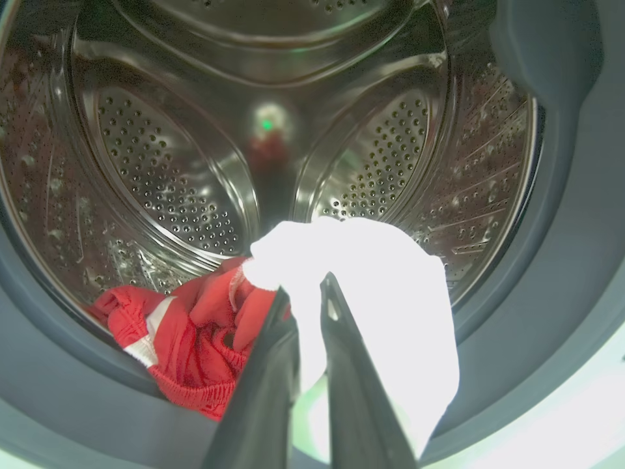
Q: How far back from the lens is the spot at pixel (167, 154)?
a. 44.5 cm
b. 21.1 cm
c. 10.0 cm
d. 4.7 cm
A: a
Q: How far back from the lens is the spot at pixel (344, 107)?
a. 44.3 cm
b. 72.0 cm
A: a
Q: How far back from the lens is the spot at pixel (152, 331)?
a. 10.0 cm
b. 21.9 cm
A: b
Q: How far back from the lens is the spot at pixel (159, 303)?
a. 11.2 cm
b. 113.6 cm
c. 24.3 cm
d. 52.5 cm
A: c
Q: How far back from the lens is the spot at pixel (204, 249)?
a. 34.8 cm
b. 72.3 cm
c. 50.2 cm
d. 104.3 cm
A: c
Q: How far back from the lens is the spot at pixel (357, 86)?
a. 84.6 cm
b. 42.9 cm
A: b
